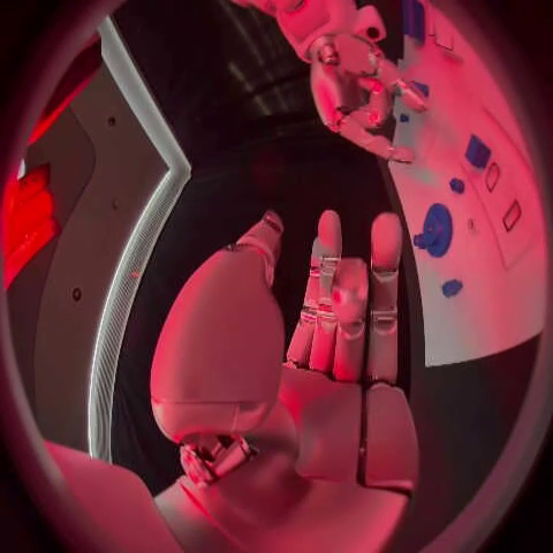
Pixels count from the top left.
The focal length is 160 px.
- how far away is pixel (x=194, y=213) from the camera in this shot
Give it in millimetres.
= 1097
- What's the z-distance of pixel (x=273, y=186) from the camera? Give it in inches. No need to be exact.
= 37
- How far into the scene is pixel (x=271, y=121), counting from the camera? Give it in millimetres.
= 1162
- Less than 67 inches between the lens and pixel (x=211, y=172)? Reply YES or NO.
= YES.
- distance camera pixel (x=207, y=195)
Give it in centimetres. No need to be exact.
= 113
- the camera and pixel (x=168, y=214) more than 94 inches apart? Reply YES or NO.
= NO.
